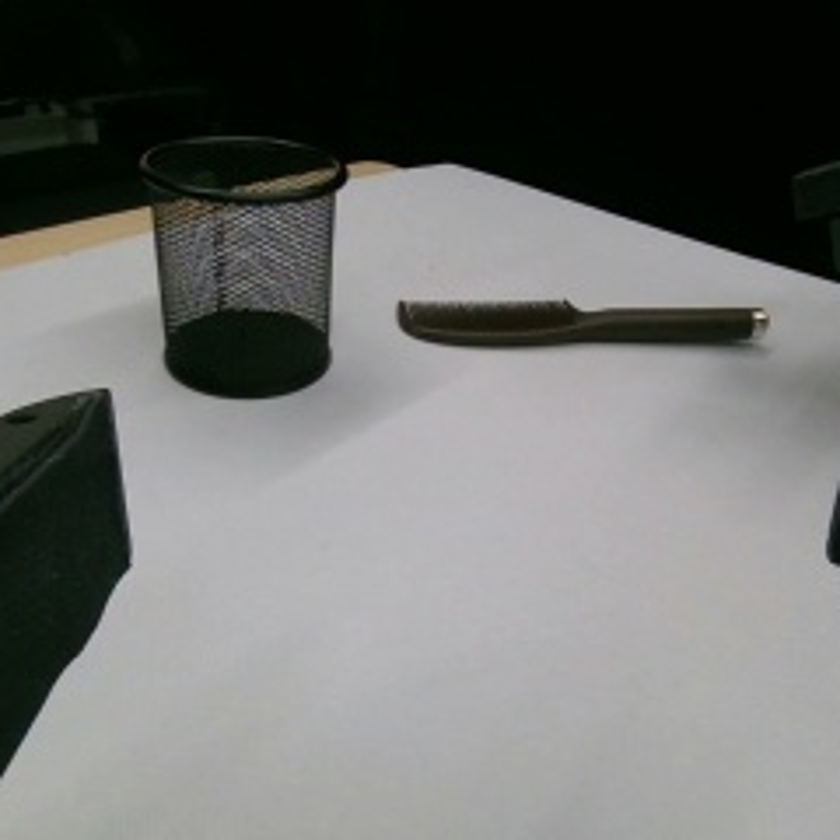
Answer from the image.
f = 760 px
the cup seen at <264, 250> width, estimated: 7.5 centimetres.
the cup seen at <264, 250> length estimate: 12.7 centimetres.
